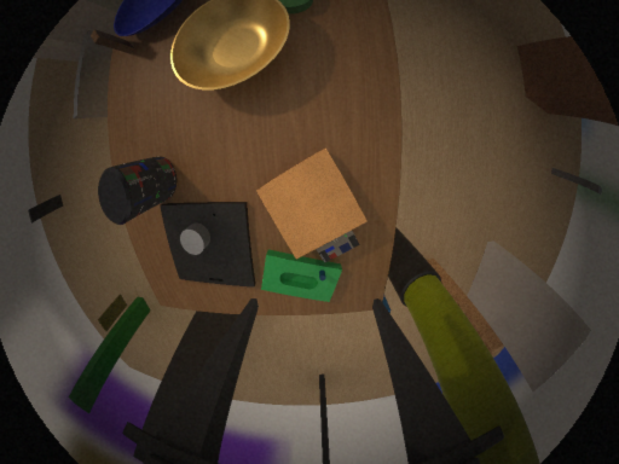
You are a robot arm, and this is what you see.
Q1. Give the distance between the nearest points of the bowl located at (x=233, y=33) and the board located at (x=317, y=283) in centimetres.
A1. 23.3

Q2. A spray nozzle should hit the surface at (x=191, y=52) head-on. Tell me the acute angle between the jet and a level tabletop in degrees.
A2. 42

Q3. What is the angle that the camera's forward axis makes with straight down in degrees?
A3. 24

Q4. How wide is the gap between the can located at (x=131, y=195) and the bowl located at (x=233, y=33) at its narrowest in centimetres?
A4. 11.4

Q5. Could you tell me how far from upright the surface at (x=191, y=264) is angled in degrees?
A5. 90

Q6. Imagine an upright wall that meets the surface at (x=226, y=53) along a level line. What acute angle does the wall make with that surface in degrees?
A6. 90

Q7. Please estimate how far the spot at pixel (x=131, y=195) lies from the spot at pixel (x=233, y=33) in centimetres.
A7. 25.3

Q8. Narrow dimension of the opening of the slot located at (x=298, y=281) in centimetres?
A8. 2.6

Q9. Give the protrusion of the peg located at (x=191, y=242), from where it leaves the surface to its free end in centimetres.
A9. 2.4

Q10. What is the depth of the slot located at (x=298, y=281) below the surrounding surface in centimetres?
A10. 1.4

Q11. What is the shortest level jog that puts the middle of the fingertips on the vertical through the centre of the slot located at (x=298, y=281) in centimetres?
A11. 12.3

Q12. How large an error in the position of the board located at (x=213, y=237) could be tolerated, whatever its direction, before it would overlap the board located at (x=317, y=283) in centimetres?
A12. 1.3

